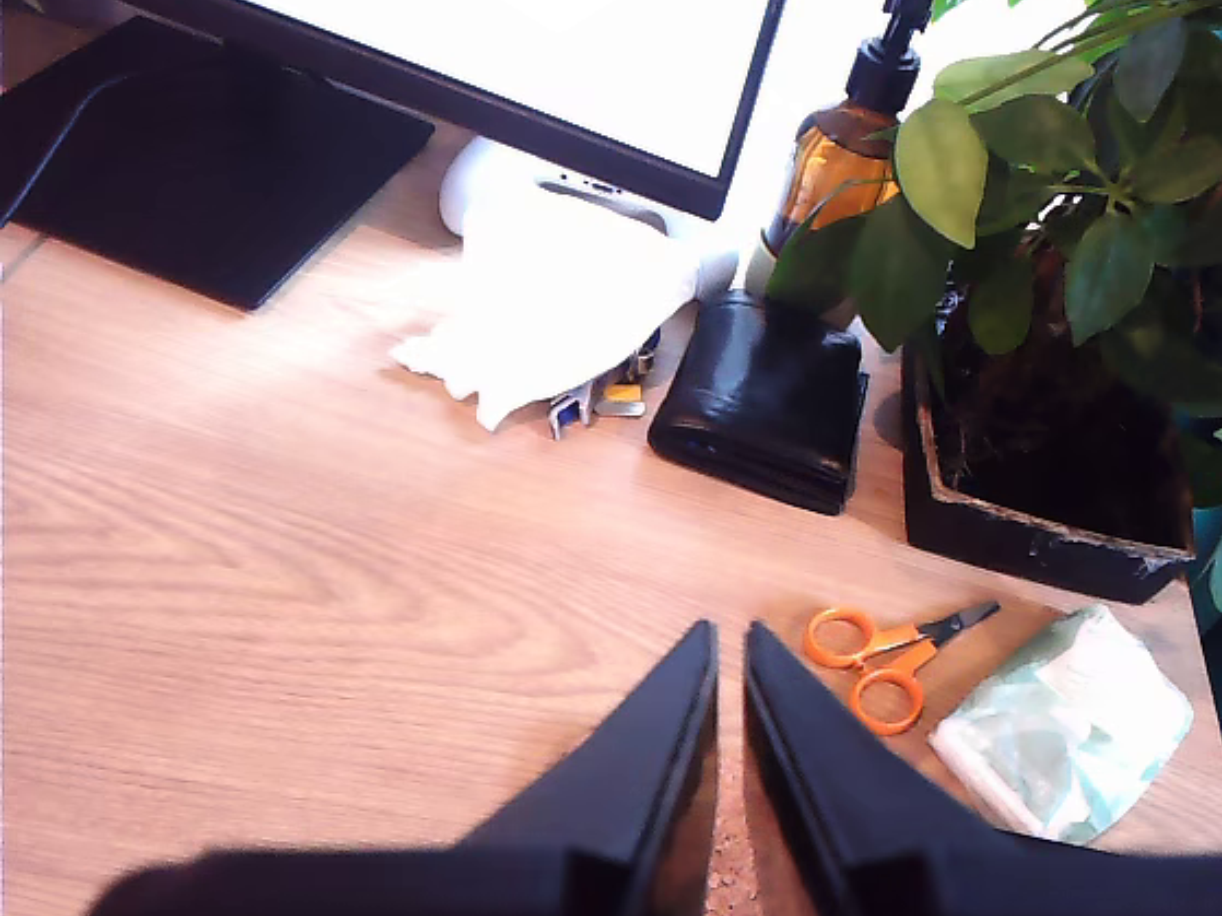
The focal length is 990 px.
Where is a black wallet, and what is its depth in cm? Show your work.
Pixel: (759, 409)
Opposite edges: (681, 365), (857, 430)
Apparent span = sqrt((857 - 681)**2 + (430 - 365)**2) = 188 px
Actual span ~ 8.8 cm
Depth = focal length * actual span / apparent span = 990 * 8.8 / 188 = 46.3 cm
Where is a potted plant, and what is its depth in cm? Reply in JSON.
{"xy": [1172, 235], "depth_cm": 32.4}
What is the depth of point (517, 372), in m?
0.44
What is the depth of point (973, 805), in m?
0.37
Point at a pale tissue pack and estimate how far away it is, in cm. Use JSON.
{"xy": [1065, 733], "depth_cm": 35.7}
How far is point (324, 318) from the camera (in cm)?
46.7
